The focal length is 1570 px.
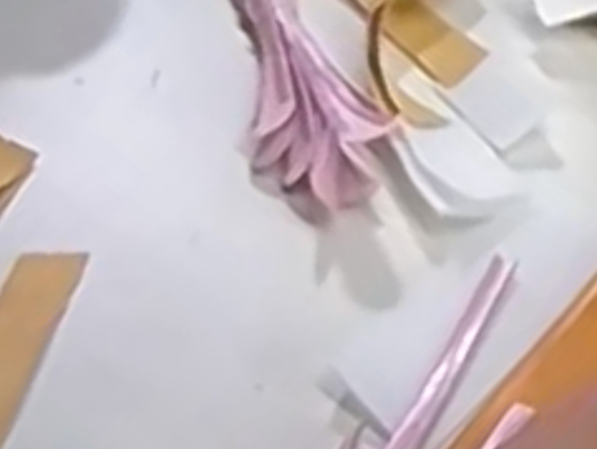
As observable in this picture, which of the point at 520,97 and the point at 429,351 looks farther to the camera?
the point at 520,97

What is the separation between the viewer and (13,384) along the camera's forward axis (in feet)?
1.838

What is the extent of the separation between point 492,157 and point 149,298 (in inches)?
6.11

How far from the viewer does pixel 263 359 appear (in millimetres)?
579

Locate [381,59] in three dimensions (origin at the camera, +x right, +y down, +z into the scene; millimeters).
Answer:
(35, -70, 671)

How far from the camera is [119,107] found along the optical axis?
2.161ft

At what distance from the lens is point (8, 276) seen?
1.939 feet

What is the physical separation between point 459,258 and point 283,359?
83 millimetres

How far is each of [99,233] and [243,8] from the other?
0.442ft

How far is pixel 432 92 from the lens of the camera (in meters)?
0.666

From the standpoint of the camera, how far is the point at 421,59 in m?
0.683

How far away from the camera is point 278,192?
2.077 feet

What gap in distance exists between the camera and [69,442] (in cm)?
54.7

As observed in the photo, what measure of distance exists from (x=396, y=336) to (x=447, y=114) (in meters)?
0.114

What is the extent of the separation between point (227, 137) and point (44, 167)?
7.7 cm

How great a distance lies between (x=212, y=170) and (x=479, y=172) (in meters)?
0.108

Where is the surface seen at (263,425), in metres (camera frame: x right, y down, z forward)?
(-0.013, 0.072, 0.560)

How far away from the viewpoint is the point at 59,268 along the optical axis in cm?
59.6

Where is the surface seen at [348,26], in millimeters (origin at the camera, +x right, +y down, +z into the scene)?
(21, -84, 674)
